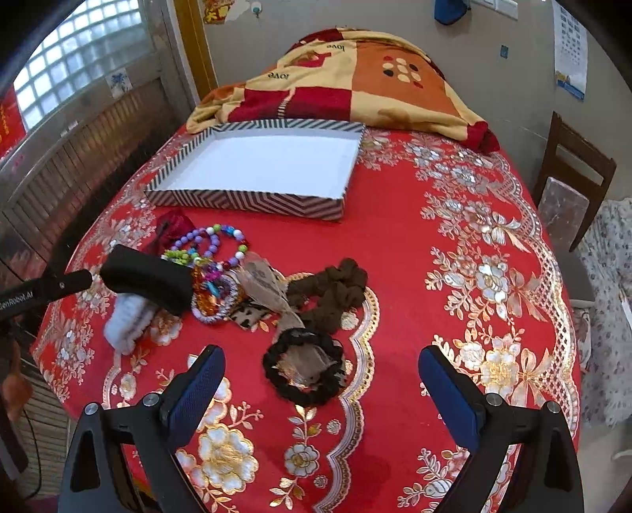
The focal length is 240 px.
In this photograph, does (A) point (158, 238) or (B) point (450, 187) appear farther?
(B) point (450, 187)

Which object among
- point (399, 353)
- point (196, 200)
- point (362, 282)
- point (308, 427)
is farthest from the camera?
point (196, 200)

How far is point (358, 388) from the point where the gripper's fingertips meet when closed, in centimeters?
8.4

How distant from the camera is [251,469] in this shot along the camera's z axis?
152 mm

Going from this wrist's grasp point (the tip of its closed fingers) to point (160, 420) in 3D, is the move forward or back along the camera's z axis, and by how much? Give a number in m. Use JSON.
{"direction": "back", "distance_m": 0.072}

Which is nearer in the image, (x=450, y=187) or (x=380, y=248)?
(x=380, y=248)

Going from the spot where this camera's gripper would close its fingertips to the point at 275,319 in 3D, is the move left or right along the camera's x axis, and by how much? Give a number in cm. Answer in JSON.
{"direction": "left", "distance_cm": 4.1}

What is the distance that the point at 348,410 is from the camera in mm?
177

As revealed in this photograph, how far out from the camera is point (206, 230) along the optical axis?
0.267 m

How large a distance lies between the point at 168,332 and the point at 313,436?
17.8 centimetres

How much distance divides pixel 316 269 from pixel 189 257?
0.484 ft

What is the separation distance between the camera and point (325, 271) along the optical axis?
0.224 metres

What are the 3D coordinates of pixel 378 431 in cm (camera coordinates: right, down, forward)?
(4.9, 12.2, 16.5)

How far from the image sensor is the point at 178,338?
21.7 centimetres

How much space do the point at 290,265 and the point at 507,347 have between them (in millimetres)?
247

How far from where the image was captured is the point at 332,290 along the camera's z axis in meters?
0.212

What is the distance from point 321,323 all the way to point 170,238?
0.755ft

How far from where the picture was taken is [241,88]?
0.439 m

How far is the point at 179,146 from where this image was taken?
467 mm

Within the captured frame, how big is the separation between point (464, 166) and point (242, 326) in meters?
0.435

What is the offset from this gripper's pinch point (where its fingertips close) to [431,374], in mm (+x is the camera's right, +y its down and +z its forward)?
(50, 6, -34)

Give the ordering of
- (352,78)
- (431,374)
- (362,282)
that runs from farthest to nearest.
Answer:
(352,78)
(362,282)
(431,374)

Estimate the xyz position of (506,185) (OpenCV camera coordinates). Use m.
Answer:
(0.342, -0.172, 0.321)

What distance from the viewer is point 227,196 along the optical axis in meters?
0.282

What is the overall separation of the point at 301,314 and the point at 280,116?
430 mm

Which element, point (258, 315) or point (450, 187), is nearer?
point (258, 315)

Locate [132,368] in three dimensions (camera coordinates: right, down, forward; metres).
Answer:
(-0.205, 0.098, 0.199)
